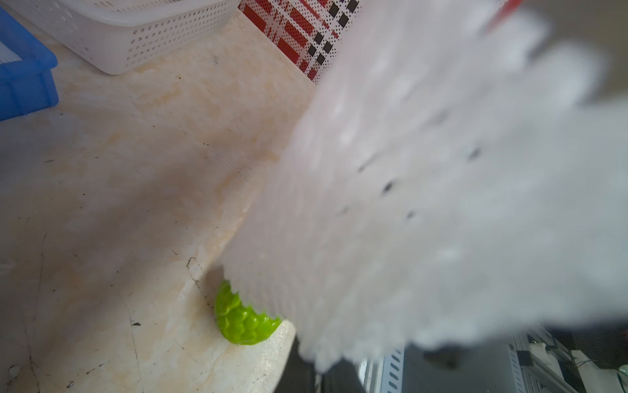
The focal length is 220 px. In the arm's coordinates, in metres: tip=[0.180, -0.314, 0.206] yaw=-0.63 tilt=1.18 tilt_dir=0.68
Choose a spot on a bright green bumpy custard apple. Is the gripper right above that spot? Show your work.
Bright green bumpy custard apple: at (247, 328)
Spot straight below the gripper: (218, 347)
Offset right in the image ≈ 0.012 m
Offset up in the image ≈ 0.012 m
Image right, in the arm's axes = (cos(yaw), sin(yaw)) = (cos(-0.63), sin(-0.63)) = (0.808, -0.589)
Image up, in the arm's axes = (-sin(yaw), cos(yaw)) = (0.589, 0.808)
Move = offset right × image right + offset up × image up = 0.012 × (0.808, -0.589) + 0.012 × (0.589, 0.808) = (0.017, 0.003) m
Goal = tip + move = (0.180, -0.314) + (0.017, 0.003) = (0.197, -0.311) m
Length of the move = √(0.017² + 0.003²) = 0.017 m
Lined up (within 0.02 m)? 0.017 < 0.02, so yes
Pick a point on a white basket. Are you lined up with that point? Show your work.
White basket: at (116, 33)
Spot straight below the gripper: (218, 347)
Offset right in the image ≈ -0.187 m
Offset up in the image ≈ 0.250 m
Image right, in the arm's axes = (cos(yaw), sin(yaw)) = (cos(-0.63), sin(-0.63)) = (0.808, -0.589)
Image up, in the arm's axes = (-sin(yaw), cos(yaw)) = (0.589, 0.808)
Move = offset right × image right + offset up × image up = -0.187 × (0.808, -0.589) + 0.250 × (0.589, 0.808) = (-0.004, 0.312) m
Goal = tip + move = (0.180, -0.314) + (-0.004, 0.312) = (0.176, -0.002) m
Length of the move = √((-0.004)² + 0.312²) = 0.312 m
Lined up (within 0.02 m)? 0.312 ≥ 0.02, so no
